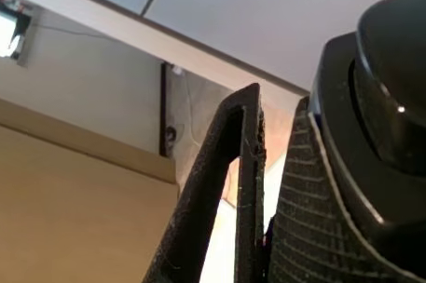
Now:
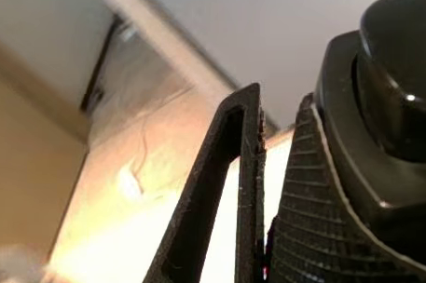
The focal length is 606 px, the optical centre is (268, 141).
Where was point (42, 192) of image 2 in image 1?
[150, 242]
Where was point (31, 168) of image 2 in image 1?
[133, 223]
